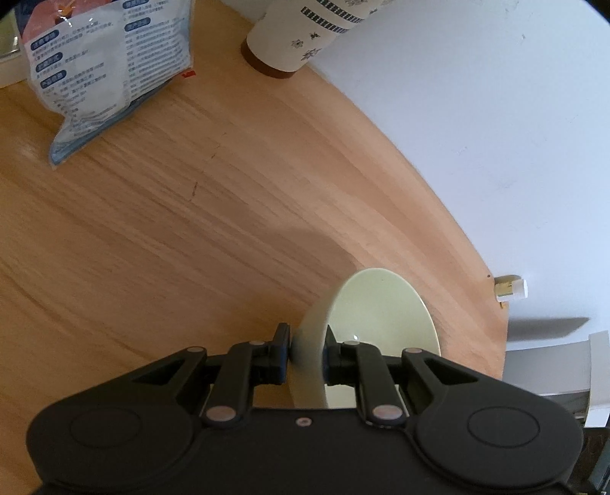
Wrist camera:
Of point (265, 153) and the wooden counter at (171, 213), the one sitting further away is point (265, 153).
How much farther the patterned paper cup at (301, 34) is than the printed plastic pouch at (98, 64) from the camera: 92 mm.
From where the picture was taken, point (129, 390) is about 60 mm away.
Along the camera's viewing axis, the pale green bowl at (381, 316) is 176 mm out.
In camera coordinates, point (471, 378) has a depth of 69 mm.
